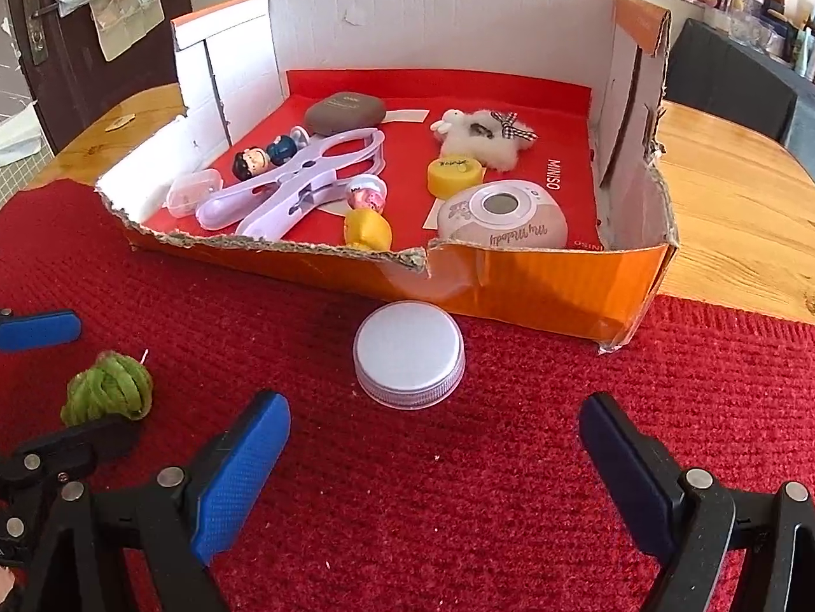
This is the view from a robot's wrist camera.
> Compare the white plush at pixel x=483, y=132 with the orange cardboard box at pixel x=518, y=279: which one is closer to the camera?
the orange cardboard box
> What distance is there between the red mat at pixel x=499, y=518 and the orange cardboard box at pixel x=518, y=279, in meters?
0.073 meters
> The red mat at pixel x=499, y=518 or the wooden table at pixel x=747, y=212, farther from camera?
the wooden table
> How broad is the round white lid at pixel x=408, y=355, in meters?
0.038 meters
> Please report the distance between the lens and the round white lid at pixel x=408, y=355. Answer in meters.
0.131 meters
